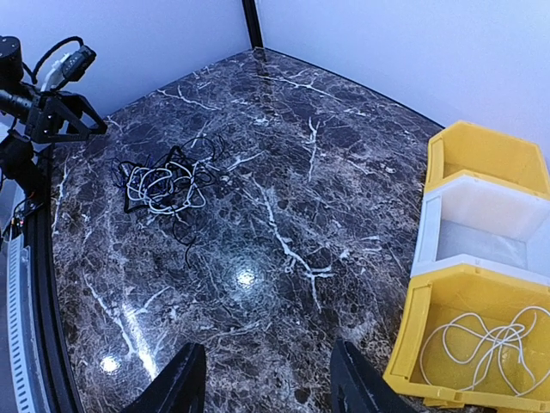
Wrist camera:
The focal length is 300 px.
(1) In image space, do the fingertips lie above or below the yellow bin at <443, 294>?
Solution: below
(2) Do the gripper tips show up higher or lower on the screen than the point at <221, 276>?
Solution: lower
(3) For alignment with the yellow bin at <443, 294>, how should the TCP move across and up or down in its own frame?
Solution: right 18.1 cm / down 10.4 cm
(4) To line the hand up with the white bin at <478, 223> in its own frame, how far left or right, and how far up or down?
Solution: right 27.2 cm / down 6.7 cm
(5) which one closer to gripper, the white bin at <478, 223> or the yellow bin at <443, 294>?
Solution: closer: the yellow bin
